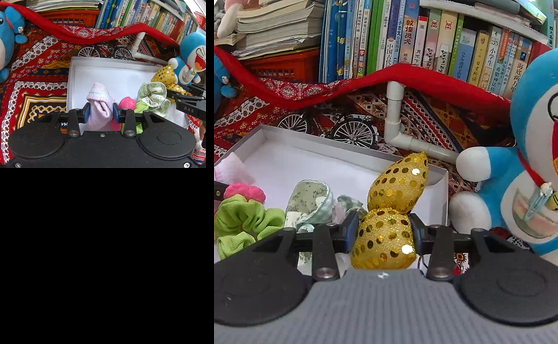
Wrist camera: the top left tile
Edge to edge, the pink sock at (99, 103) spans 3 cm.
The estimate for the length of the pink sock at (99, 103) is 7 cm.
Comparing how far the patterned red cloth at (38, 72) and the small model bicycle at (122, 53) are from the camera, the nearer is the patterned red cloth.
The pink ball at (126, 104) has a depth from the camera of 15 cm.
